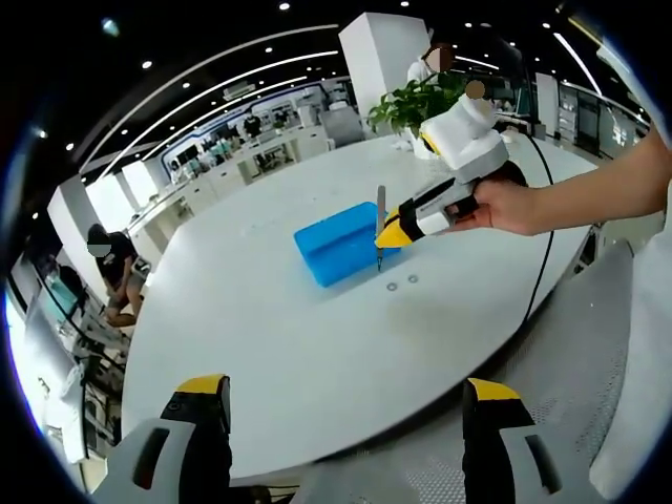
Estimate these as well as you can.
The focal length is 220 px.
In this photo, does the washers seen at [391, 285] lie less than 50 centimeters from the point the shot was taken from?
yes
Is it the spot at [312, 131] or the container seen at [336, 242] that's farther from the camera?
spot at [312, 131]
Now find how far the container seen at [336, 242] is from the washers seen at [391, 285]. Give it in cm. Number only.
16.2
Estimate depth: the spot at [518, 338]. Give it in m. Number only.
0.222
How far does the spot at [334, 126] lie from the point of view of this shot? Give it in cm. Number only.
218.9
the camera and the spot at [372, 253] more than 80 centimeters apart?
no
